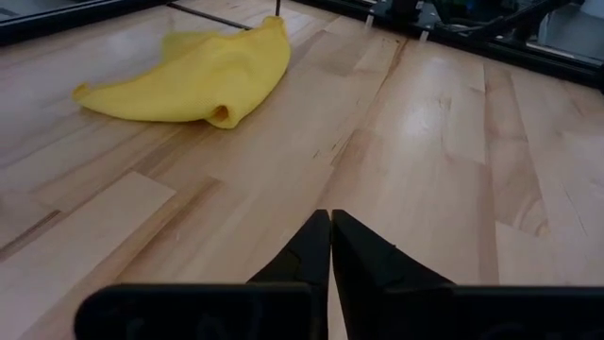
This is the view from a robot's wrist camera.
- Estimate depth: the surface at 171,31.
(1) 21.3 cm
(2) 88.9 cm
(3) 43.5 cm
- 3
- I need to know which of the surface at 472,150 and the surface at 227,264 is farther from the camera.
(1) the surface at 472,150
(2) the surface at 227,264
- 1
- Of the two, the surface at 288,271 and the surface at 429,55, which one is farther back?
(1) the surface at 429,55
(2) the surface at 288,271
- 1
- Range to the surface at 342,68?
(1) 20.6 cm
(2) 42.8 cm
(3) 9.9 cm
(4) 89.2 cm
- 2
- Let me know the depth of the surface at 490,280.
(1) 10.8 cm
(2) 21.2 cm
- 2
